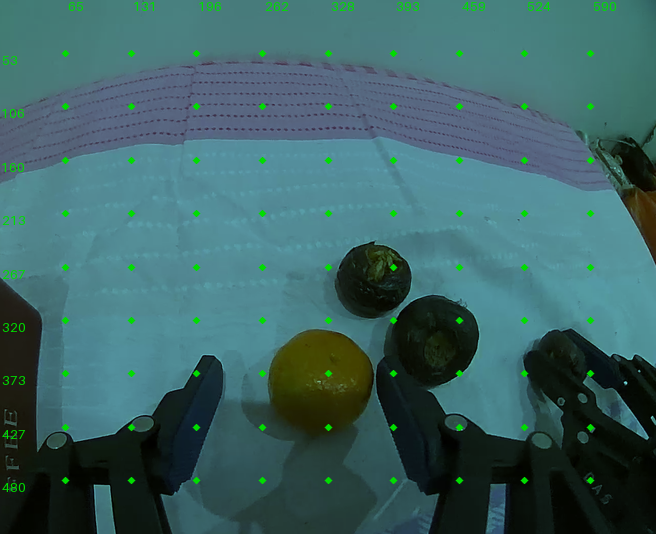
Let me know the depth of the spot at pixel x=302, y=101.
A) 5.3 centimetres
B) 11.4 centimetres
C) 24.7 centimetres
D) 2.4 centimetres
C) 24.7 centimetres
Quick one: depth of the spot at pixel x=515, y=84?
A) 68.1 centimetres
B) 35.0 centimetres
B) 35.0 centimetres
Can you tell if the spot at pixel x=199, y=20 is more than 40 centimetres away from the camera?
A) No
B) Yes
A) No
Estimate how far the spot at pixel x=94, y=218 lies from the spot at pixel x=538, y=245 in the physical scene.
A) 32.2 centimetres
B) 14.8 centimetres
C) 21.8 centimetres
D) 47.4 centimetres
A) 32.2 centimetres
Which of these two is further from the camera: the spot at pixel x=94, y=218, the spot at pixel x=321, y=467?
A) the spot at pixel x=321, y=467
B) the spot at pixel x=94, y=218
B) the spot at pixel x=94, y=218
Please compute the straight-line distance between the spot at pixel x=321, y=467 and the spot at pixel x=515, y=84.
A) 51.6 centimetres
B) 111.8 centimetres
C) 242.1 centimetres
A) 51.6 centimetres
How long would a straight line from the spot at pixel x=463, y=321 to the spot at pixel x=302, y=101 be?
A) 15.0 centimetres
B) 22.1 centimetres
B) 22.1 centimetres
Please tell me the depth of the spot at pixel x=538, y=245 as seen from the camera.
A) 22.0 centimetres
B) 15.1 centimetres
A) 22.0 centimetres
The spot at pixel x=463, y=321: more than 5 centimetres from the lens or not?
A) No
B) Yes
B) Yes
